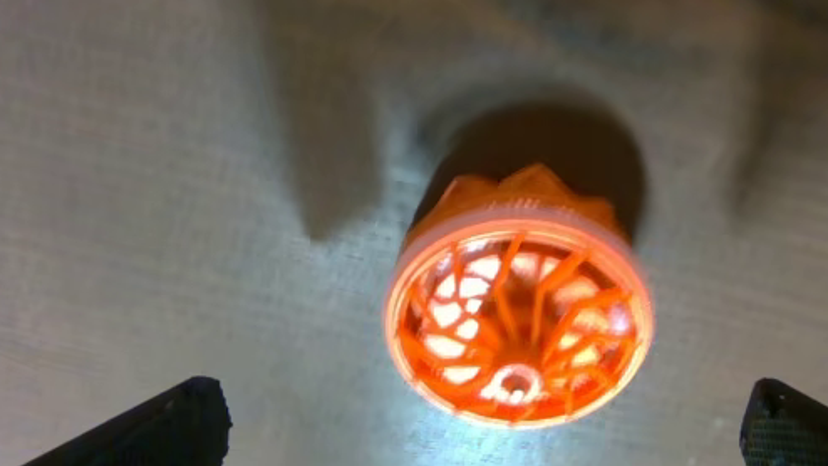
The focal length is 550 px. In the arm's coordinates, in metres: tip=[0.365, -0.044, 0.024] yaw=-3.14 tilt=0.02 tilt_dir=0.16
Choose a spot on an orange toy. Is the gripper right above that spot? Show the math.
Orange toy: pixel (522, 307)
Going straight down, the gripper lands at: (471, 377)
Error right in the picture: about 0.009 m
Error up in the picture: about 0.015 m
Picture right, in the arm's axes = (cos(yaw), sin(yaw)) = (cos(-3.14), sin(-3.14)) = (-1.000, -0.002)
Picture up, in the arm's axes = (-sin(yaw), cos(yaw)) = (0.002, -1.000)
Move = error right * picture right + error up * picture up = 0.009 * (-1.000, -0.002) + 0.015 * (0.002, -1.000) = (-0.009, -0.015) m
Target = tip + move = (0.365, -0.044) + (-0.009, -0.015) = (0.356, -0.059) m
Distance to move = sqrt((-0.009)^2 + (-0.015)^2) = 0.017 m
Lined up (within 0.02 m)? 0.017 < 0.02, so yes
